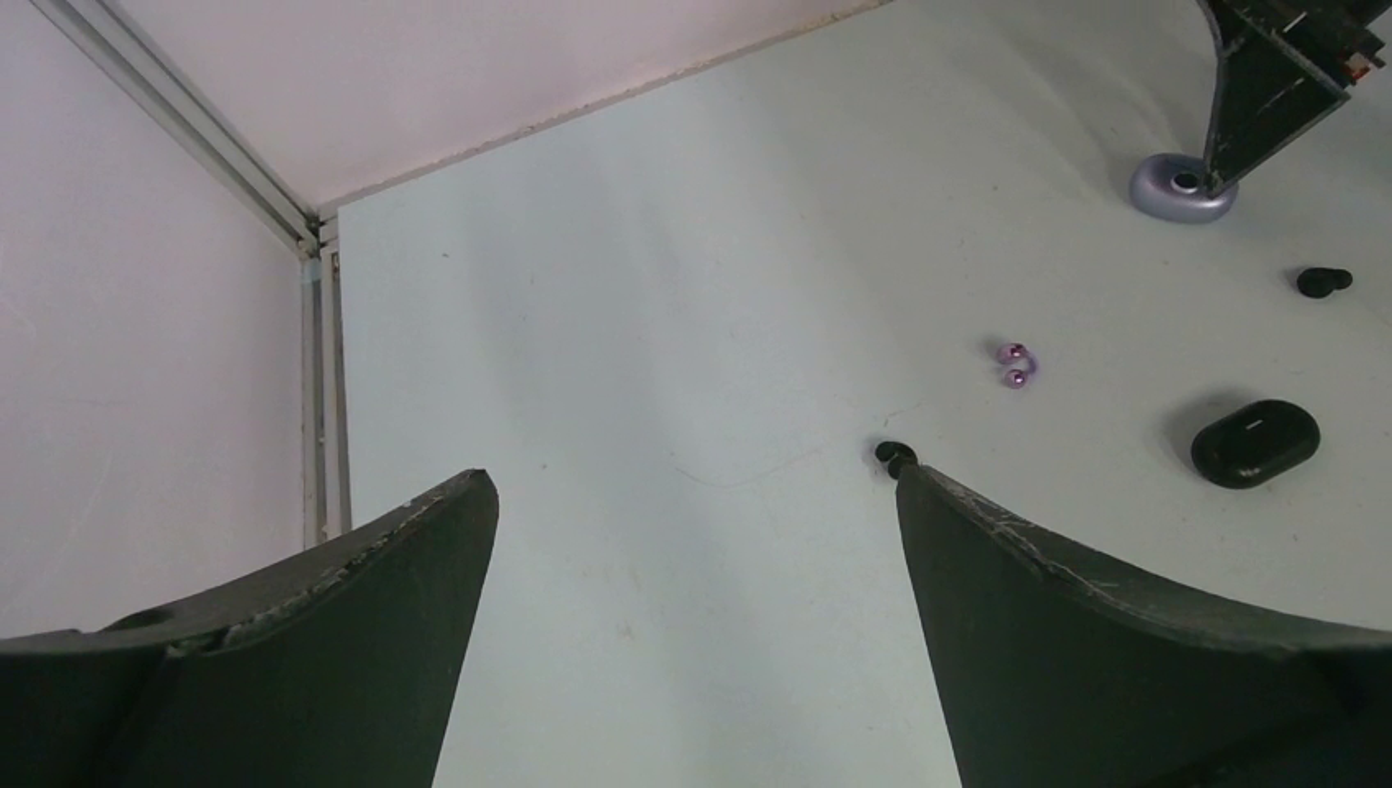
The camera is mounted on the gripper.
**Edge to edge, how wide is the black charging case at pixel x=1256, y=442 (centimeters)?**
4.0 centimeters

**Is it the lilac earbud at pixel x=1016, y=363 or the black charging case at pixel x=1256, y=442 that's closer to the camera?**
the black charging case

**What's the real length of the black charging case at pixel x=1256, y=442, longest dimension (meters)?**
0.068 meters

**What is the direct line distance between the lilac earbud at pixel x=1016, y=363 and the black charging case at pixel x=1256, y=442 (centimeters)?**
13.2 centimeters

